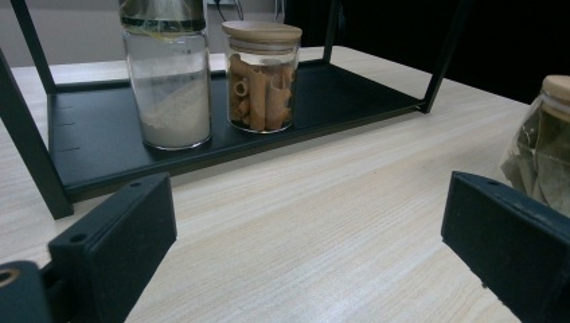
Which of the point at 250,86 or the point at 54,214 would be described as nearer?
the point at 54,214

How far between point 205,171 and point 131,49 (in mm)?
106

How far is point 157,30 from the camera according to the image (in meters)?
0.199

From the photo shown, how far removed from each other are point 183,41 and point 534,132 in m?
0.262

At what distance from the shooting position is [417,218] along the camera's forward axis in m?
0.219

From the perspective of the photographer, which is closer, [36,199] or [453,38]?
[36,199]

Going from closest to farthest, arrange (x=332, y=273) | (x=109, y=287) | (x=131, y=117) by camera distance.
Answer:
1. (x=109, y=287)
2. (x=332, y=273)
3. (x=131, y=117)

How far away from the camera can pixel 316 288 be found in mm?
160

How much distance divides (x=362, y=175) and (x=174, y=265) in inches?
6.73

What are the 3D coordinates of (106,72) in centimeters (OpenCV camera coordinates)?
(-27.6, -13.9, 44.9)

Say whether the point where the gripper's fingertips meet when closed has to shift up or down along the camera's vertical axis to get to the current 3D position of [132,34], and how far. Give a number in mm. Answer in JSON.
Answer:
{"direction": "up", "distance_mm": 97}

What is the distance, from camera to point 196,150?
0.835ft

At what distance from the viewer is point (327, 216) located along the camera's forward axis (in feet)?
0.698

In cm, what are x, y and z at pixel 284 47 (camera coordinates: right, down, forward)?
(-0.1, -10.2, 26.1)

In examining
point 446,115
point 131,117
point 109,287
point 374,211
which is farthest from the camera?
point 446,115

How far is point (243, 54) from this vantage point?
0.262 metres

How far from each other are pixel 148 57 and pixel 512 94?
80.6cm

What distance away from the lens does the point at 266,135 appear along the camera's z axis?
11.57 inches

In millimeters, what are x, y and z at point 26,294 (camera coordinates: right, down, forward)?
(-43, 22, 49)

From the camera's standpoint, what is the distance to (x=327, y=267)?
17.4cm

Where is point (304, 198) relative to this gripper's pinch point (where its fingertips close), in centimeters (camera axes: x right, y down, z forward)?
(0.6, 2.1, 11.4)

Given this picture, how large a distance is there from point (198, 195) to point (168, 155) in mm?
52

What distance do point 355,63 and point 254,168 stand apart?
492 millimetres

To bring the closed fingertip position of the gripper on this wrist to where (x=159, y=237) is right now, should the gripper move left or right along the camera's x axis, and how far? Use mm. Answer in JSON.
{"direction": "left", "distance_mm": 47}

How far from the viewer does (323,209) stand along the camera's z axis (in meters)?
0.218

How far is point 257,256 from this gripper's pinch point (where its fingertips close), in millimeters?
84
